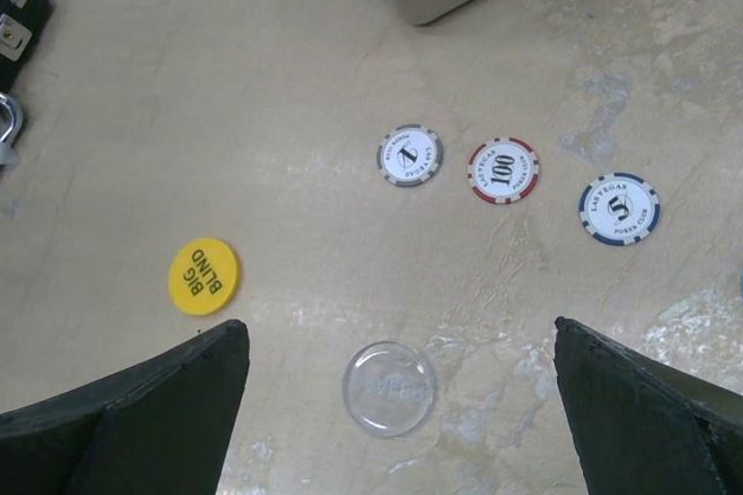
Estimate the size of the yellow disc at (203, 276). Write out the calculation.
Real span ≈ 4.9 cm
Edge pixels: (203, 238), (203, 314)
Span in the image = 314 − 238 = 76 px
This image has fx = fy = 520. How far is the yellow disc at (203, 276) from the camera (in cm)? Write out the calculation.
Distance = focal length × real span / span in the image = 520 × 4.9 / 76 = 33.5 cm
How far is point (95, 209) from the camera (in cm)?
36.6
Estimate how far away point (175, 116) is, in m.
0.367
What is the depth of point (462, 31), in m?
0.323
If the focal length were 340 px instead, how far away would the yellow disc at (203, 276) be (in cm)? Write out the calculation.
Distance = focal length × real span / span in the image = 340 × 4.9 / 76 = 21.9 cm
